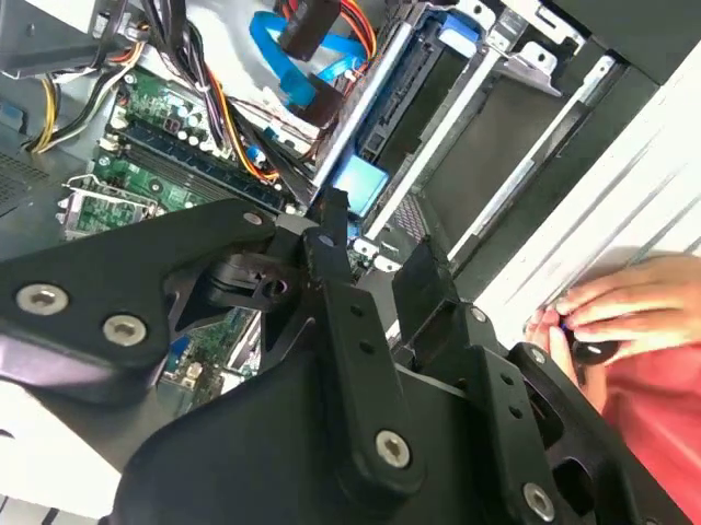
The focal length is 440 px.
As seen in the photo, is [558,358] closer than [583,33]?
No

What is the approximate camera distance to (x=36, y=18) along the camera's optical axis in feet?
0.66

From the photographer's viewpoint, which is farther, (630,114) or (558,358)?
(558,358)

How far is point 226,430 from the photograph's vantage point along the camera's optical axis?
0.06 metres

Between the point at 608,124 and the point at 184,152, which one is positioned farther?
the point at 184,152

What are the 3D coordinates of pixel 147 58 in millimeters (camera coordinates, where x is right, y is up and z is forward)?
(-149, 150, 320)

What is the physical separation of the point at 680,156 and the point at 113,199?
488 millimetres

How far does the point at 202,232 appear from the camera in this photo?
95 mm

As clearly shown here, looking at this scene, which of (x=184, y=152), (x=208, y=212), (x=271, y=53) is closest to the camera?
(x=208, y=212)

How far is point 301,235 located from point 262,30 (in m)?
0.11

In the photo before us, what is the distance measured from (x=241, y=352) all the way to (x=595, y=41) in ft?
1.03

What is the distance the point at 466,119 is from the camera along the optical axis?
0.35 m

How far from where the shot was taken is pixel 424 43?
192mm

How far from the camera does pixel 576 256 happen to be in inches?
16.87

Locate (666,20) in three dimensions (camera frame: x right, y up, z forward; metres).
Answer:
(0.126, 0.095, 0.170)

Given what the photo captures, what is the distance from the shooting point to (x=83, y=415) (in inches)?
2.44

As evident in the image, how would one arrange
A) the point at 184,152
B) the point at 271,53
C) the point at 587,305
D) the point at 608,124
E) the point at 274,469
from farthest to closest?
the point at 587,305 → the point at 184,152 → the point at 608,124 → the point at 271,53 → the point at 274,469

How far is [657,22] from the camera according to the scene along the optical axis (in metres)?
0.17

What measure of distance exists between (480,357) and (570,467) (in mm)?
31

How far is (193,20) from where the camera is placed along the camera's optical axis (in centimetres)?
31.8

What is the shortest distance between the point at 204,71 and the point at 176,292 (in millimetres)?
225

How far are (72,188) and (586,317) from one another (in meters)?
0.46

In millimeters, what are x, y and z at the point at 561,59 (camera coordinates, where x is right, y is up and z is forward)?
(93, 88, 187)
